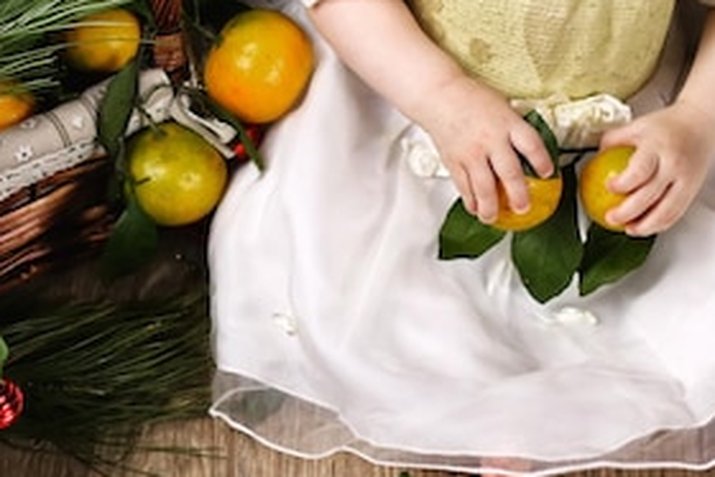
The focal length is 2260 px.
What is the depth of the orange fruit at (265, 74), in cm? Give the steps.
Opposite edges: (258, 8), (258, 125)
Actual span ≈ 8.4 cm
Apparent span = 125 - 8 = 117 px
Depth = focal length × actual span / apparent span = 2260 × 8.4 / 117 = 162.3 cm
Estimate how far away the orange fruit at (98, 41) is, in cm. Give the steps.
Opposite edges: (65, 41), (142, 41)
Actual span ≈ 5.5 cm
Apparent span = 142 - 65 = 77 px
Depth = focal length × actual span / apparent span = 2260 × 5.5 / 77 = 161.4 cm
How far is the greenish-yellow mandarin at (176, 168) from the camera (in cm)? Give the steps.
Opposite edges: (175, 122), (175, 227)
Actual span ≈ 7.6 cm
Apparent span = 227 - 122 = 105 px
Depth = focal length × actual span / apparent span = 2260 × 7.6 / 105 = 163.6 cm
